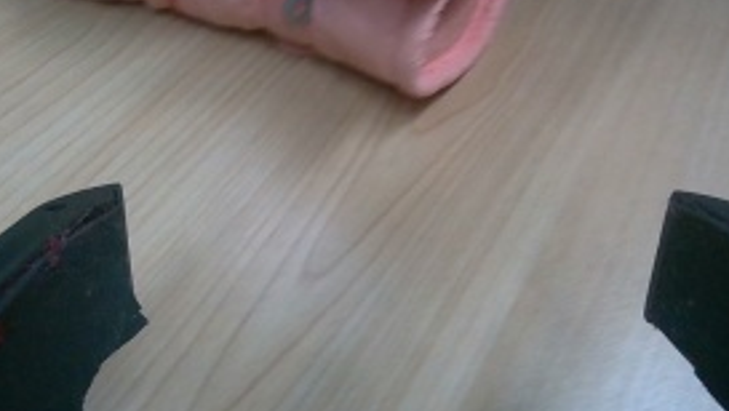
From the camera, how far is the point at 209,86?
190 mm

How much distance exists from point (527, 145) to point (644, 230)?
4.0 cm

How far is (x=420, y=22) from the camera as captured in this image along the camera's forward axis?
16.5 centimetres

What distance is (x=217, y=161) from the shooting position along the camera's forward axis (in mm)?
170

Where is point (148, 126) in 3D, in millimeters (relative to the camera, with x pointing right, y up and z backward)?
(-68, 25, -179)

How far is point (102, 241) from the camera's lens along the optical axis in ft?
0.278

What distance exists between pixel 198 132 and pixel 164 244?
1.64 inches

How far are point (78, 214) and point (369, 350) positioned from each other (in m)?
0.076

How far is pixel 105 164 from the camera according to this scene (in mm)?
170

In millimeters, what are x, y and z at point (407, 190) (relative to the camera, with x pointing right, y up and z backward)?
(12, 4, -164)

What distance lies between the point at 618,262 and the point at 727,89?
8.3cm

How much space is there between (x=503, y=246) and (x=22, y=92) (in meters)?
0.163

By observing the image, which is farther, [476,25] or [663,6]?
[663,6]

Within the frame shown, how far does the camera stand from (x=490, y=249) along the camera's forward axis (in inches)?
6.01

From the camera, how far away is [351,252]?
152mm

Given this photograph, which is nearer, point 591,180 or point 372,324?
point 372,324

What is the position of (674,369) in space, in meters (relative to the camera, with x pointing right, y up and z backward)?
(0.069, -0.037, -0.134)

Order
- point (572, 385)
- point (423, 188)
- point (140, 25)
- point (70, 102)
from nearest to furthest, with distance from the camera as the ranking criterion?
point (572, 385) → point (423, 188) → point (70, 102) → point (140, 25)

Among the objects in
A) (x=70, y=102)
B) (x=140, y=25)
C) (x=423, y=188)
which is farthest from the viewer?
(x=140, y=25)

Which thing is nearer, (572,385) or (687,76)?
(572,385)

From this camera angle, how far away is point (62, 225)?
0.257 ft

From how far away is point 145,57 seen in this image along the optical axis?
0.200m
